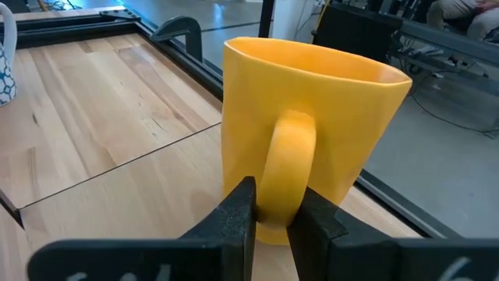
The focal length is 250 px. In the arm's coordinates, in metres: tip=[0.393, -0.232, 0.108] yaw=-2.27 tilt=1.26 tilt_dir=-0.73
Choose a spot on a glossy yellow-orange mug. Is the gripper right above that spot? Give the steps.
Glossy yellow-orange mug: at (314, 97)
Where the gripper would land: (272, 183)
Gap right in the picture: about 0.009 m
Gap up in the picture: about 0.008 m
Picture right, in the arm's axes = (cos(yaw), sin(yaw)) = (cos(-2.27), sin(-2.27)) = (-0.644, -0.765)
Picture up, in the arm's axes = (-sin(yaw), cos(yaw)) = (0.765, -0.644)
Move = gap right * picture right + gap up * picture up = 0.009 * (-0.644, -0.765) + 0.008 * (0.765, -0.644) = (0.000, -0.012) m
Target = tip + move = (0.393, -0.232) + (0.000, -0.012) = (0.393, -0.244) m
Length of the move = sqrt(0.000^2 + (-0.012)^2) = 0.012 m
Lined up (within 0.02 m)? 0.012 < 0.02, so yes
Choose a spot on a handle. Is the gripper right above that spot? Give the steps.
Handle: at (281, 187)
Where the gripper would land: (272, 183)
Gap right in the picture: about -0.002 m
Gap up in the picture: about -0.021 m
Picture right, in the arm's axes = (cos(yaw), sin(yaw)) = (cos(-2.27), sin(-2.27)) = (-0.644, -0.765)
Picture up, in the arm's axes = (-sin(yaw), cos(yaw)) = (0.765, -0.644)
Move = gap right * picture right + gap up * picture up = -0.002 * (-0.644, -0.765) + (-0.021) * (0.765, -0.644) = (-0.015, 0.015) m
Target = tip + move = (0.393, -0.232) + (-0.015, 0.015) = (0.378, -0.217) m
Length of the move = sqrt((-0.015)^2 + 0.015^2) = 0.021 m
Lined up (within 0.02 m)? 0.021 >= 0.02, so no
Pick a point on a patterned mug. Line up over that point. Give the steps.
Patterned mug: at (5, 79)
Where the gripper would land: (272, 183)
Gap right in the picture: about -0.289 m
Gap up in the picture: about 0.197 m
Picture right, in the arm's axes = (cos(yaw), sin(yaw)) = (cos(-2.27), sin(-2.27)) = (-0.644, -0.765)
Picture up, in the arm's axes = (-sin(yaw), cos(yaw)) = (0.765, -0.644)
Move = gap right * picture right + gap up * picture up = -0.289 * (-0.644, -0.765) + 0.197 * (0.765, -0.644) = (0.337, 0.094) m
Target = tip + move = (0.393, -0.232) + (0.337, 0.094) = (0.730, -0.138) m
Length of the move = sqrt(0.337^2 + 0.094^2) = 0.350 m
Lined up already (within 0.02 m)? 0.350 >= 0.02, so no
